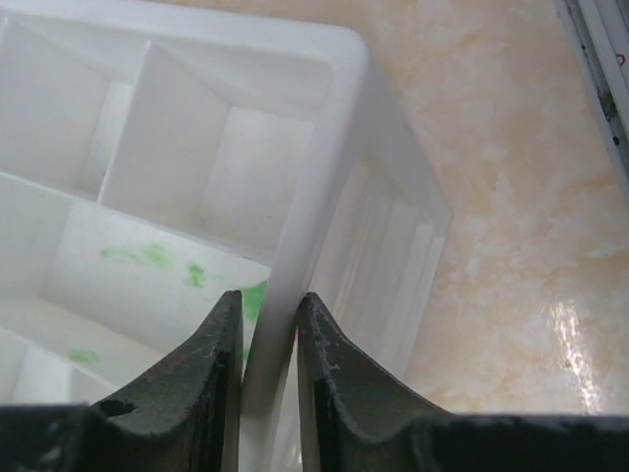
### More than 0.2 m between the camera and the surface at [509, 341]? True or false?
True.

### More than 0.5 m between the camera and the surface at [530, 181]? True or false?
False.

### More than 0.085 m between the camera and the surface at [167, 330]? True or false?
True.

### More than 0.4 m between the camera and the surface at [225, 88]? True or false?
False.

